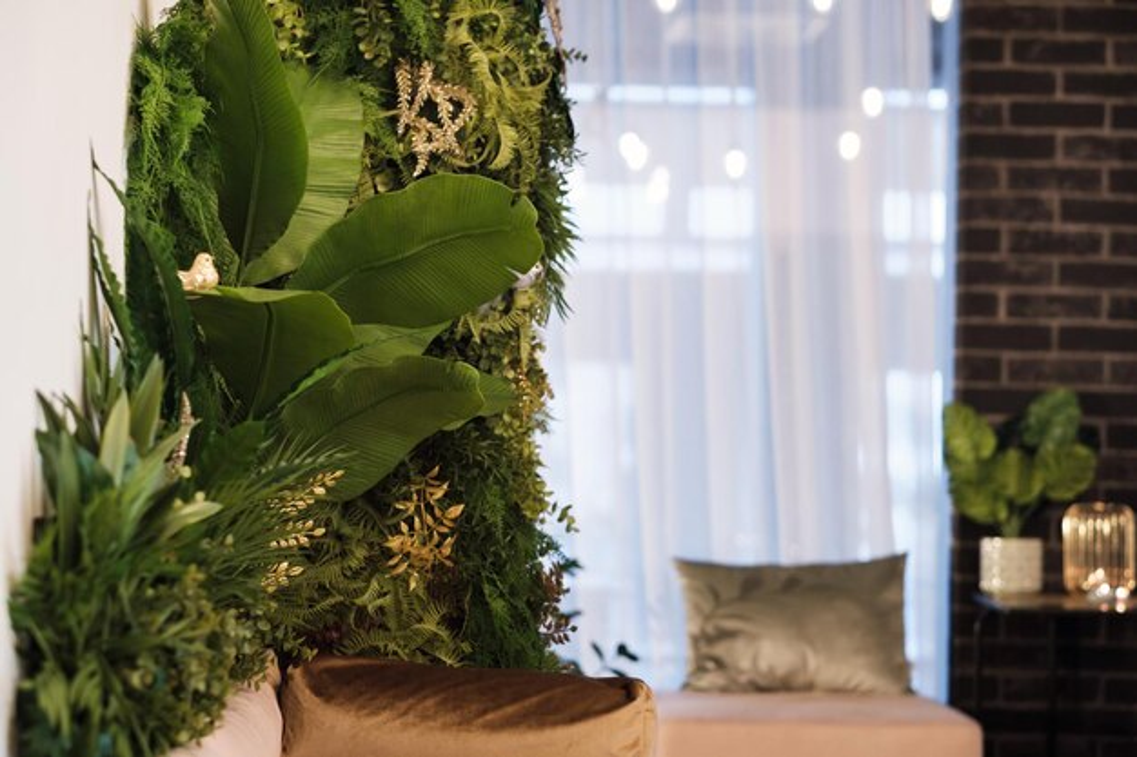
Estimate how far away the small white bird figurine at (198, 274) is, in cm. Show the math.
Opposite edges: (177, 273), (219, 273)
Actual span ≈ 6.9 cm
Span in the image = 219 - 177 = 42 px
Focal length ≈ 1670 px
Distance from the camera = focal length · actual span / span in the image = 1670 · 6.9 / 42 = 274.4 cm
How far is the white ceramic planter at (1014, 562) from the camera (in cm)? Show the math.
Opposite edges: (978, 565), (1043, 565)
Actual span ≈ 21.1 cm
Span in the image = 1043 - 978 = 65 px
Distance from the camera = focal length · actual span / span in the image = 1670 · 21.1 / 65 = 542.1 cm
